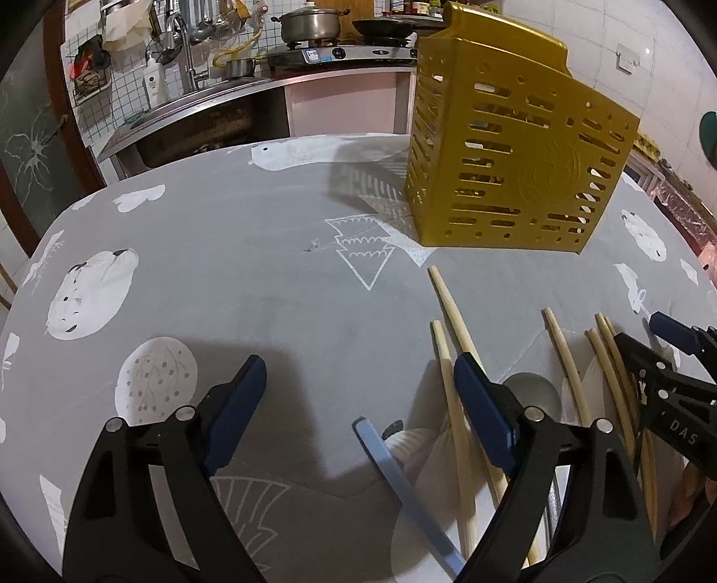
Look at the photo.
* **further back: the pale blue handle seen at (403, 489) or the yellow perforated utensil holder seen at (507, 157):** The yellow perforated utensil holder.
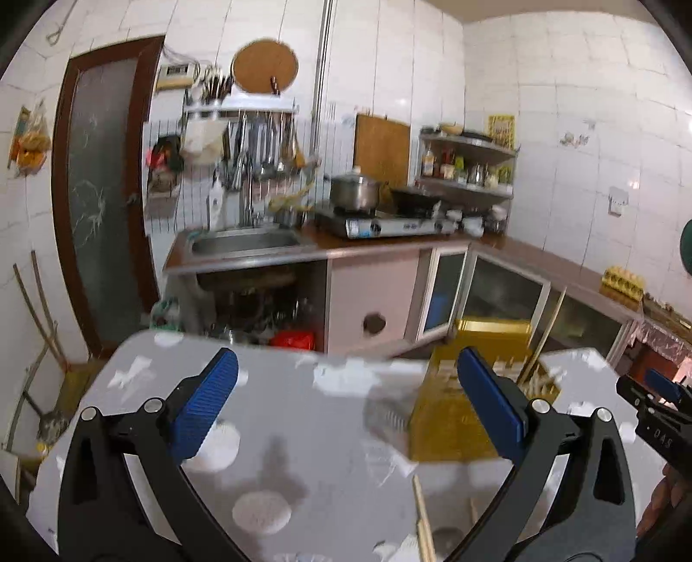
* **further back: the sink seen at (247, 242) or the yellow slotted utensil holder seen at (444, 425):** The sink.
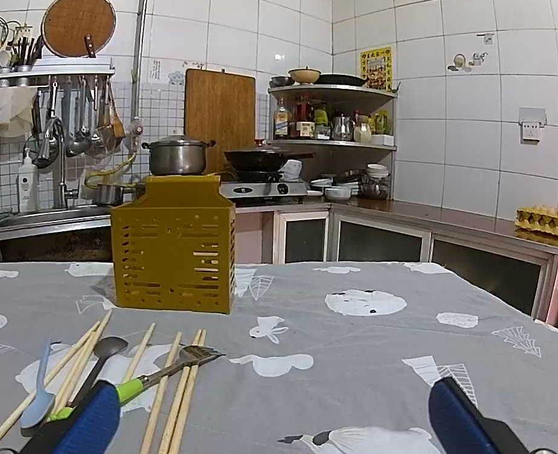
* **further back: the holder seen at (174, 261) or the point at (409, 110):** The point at (409, 110).
